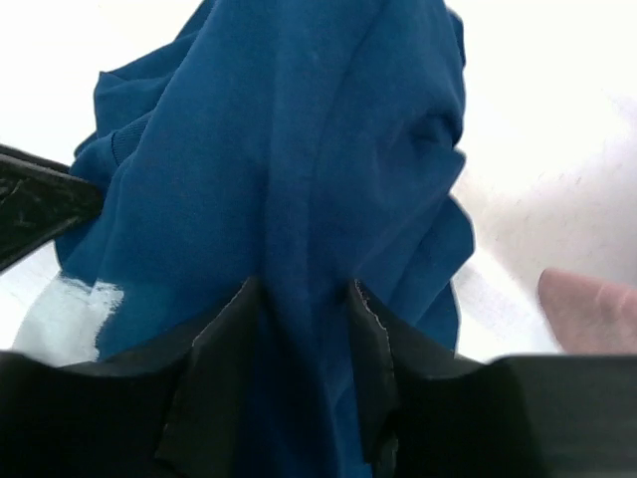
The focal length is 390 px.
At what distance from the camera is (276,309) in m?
0.134

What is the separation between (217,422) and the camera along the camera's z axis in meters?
0.086

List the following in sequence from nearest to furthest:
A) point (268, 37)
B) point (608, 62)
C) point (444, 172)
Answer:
point (268, 37), point (444, 172), point (608, 62)

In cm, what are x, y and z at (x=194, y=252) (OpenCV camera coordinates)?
(-4.2, 0.3, 13.3)

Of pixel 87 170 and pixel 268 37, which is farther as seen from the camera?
pixel 87 170

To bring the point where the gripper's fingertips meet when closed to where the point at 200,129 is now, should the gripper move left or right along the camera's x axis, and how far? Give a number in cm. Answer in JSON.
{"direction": "left", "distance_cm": 3.4}

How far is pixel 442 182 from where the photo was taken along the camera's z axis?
0.515 feet

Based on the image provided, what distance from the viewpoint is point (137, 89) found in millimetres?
177

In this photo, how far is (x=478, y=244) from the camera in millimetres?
192

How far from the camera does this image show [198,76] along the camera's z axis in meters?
0.132

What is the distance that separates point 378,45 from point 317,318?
0.314ft

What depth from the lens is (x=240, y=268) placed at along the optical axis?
0.443 ft

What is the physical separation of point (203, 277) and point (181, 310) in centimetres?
1.5

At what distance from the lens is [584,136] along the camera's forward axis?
18.8cm

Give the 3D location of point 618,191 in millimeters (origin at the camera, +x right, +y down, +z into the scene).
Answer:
(146, -26, 187)

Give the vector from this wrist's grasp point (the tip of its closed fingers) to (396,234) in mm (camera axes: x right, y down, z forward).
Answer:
(37, -21, 3)

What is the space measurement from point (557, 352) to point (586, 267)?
44 mm

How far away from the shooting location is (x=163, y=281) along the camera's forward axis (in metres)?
0.135

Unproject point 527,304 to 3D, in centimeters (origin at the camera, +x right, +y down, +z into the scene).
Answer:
(10.3, 2.9, 19.1)

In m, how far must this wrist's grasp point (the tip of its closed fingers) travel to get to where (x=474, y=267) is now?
0.094

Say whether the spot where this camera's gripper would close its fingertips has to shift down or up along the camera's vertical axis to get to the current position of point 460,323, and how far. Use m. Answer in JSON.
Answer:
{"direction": "down", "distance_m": 0.022}

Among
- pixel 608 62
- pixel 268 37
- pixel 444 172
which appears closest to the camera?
pixel 268 37

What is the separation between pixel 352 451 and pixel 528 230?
0.131m

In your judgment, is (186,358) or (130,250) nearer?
(186,358)

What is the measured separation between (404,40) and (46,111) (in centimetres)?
18.6

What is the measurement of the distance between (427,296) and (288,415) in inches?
3.02

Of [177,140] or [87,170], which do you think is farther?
[87,170]
